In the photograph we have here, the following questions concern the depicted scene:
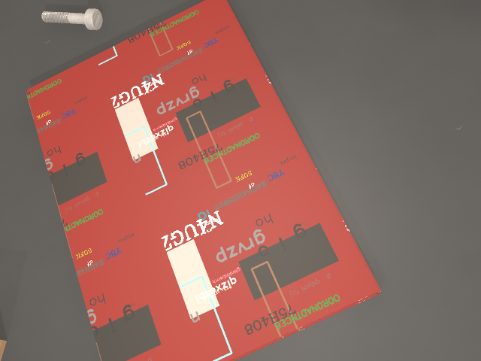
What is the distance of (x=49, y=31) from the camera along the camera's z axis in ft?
1.36

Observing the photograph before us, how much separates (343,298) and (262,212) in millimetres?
66

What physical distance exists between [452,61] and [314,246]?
0.476 ft

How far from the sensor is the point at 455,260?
0.951 ft

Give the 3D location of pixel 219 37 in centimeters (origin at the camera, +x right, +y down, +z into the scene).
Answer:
(-1.4, -9.7, 36.4)

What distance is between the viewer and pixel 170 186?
1.090 ft

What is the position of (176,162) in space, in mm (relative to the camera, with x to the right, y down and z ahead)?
(-40, -11, 337)

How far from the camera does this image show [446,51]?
0.34 metres

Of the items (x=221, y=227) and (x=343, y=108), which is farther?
(x=343, y=108)

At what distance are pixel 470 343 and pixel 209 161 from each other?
17.5 cm

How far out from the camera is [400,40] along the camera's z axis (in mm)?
344

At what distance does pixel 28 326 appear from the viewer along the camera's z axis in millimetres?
331

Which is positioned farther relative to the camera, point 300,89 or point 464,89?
point 300,89

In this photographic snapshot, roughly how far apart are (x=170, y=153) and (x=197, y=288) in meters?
0.09

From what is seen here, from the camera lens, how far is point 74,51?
401mm

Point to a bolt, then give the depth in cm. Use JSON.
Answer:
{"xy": [76, 18], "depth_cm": 39.8}

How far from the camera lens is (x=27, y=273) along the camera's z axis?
344mm

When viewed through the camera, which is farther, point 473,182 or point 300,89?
point 300,89
